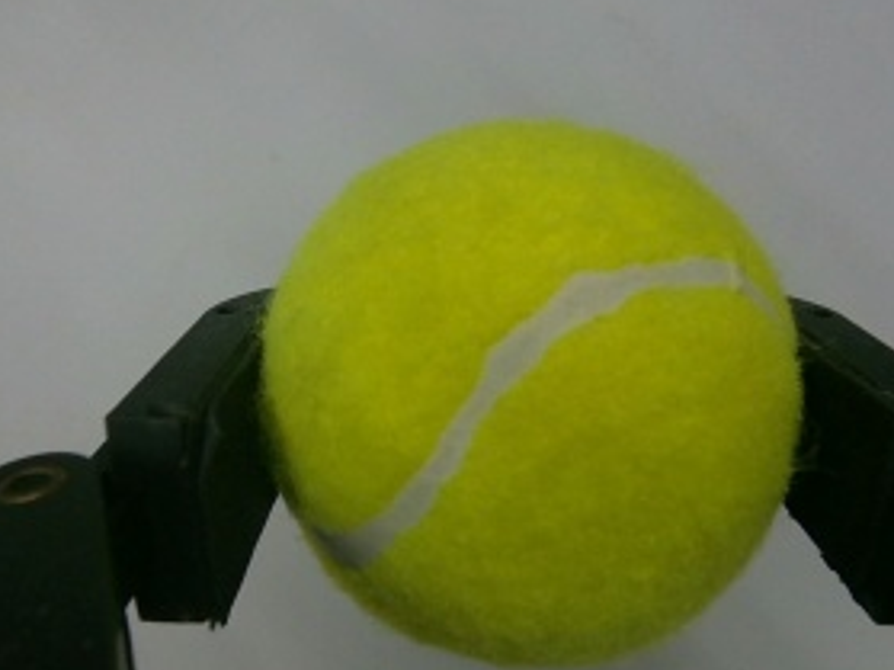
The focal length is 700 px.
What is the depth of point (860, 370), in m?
0.08
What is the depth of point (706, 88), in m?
0.20
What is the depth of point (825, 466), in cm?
8.1
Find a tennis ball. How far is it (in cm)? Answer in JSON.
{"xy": [530, 344], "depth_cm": 6.3}
